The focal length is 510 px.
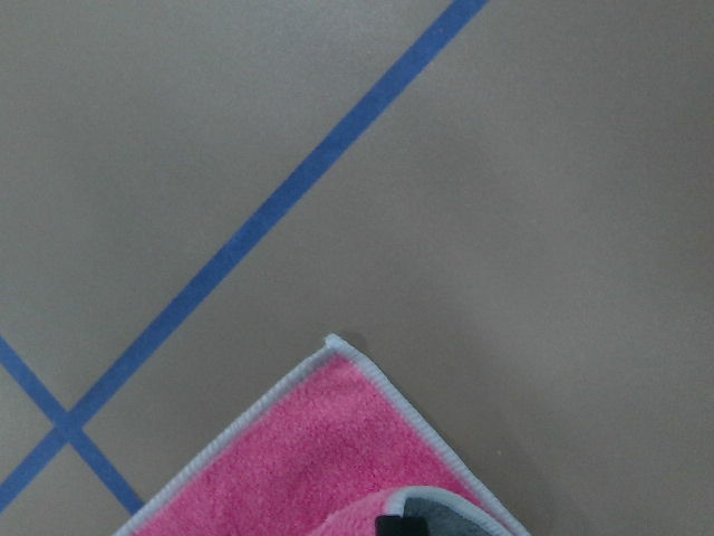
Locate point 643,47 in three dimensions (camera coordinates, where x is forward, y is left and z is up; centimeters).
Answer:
(19.3, -10.8, 8.2)

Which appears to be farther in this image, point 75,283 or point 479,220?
point 75,283

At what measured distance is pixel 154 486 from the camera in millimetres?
241

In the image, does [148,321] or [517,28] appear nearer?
[517,28]

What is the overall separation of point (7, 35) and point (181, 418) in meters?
0.196

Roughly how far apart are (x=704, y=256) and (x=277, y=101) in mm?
180

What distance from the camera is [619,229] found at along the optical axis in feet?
0.652

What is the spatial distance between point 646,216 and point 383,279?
0.105 m

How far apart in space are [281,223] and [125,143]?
0.268 feet

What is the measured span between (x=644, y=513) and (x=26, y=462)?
0.922 feet

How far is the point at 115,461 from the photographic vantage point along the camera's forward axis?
243 mm

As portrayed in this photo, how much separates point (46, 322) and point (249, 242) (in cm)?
11.0

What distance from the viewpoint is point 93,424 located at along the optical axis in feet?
0.799

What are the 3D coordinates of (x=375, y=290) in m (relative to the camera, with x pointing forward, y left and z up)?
(0.217, -0.008, -0.010)

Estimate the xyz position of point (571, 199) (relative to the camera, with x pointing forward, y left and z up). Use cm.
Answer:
(20.1, -8.4, 2.6)

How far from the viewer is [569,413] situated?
0.207 m

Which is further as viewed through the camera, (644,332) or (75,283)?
(75,283)

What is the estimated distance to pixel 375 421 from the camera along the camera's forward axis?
0.716 feet

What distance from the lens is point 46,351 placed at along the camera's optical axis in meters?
0.246

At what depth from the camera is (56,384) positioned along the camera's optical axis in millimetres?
246

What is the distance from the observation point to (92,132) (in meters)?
0.235
